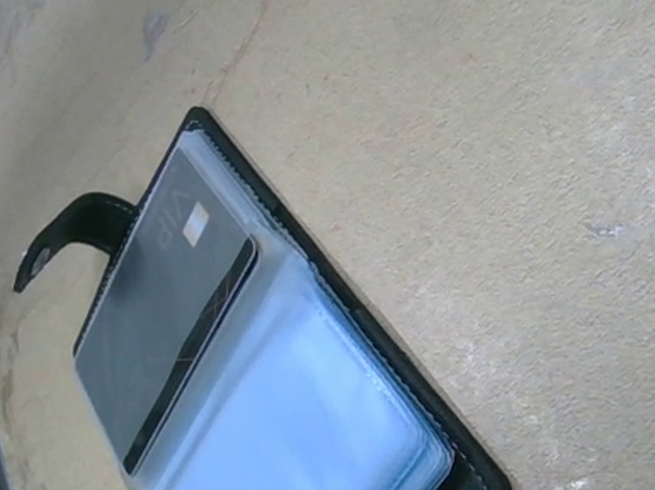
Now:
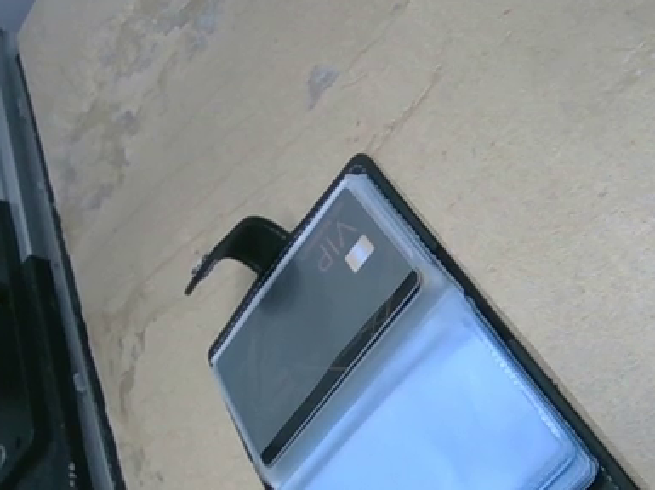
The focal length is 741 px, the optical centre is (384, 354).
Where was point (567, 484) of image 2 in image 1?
[422, 476]
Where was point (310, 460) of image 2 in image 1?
[173, 464]
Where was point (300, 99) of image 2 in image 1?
[136, 50]
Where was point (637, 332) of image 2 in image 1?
[489, 288]
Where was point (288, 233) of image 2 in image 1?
[134, 207]
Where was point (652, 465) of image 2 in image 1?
[515, 447]
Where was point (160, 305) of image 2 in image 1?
[29, 300]
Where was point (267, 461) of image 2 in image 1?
[130, 469]
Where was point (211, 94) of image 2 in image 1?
[54, 56]
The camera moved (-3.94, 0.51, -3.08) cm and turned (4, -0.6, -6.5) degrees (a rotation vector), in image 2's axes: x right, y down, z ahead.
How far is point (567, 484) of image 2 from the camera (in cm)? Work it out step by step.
Same point in image 1: (422, 476)
Lens distortion: small
With the camera's turn undone = (422, 476) rotated by (-4, 0.6, 6.5) degrees = (413, 534)
Shift in x = 413 - 567 = -154 px
Pixels from centre = 413 - 384 = 29 px
Depth = (focal length * move right - pixels from centre * move ahead) / shift = (741 * (-3.94) - 29 * (-3.08)) / (-154) = (-2919.54 - (-89.32)) / (-154) = -2830.22 / (-154) = 18.4 cm
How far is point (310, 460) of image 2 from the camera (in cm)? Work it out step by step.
Same point in image 1: (173, 464)
Lens distortion: small
With the camera's turn undone = (173, 464) rotated by (-4, 0.6, 6.5) degrees = (165, 492)
Shift in x = 165 - 310 = -145 px
Pixels from centre = 165 - 384 = -219 px
Depth = (focal length * move right - pixels from centre * move ahead) / shift = (741 * (-3.94) - (-219) * (-3.08)) / (-145) = (-2919.54 - 674.52) / (-145) = -3594.06 / (-145) = 24.8 cm
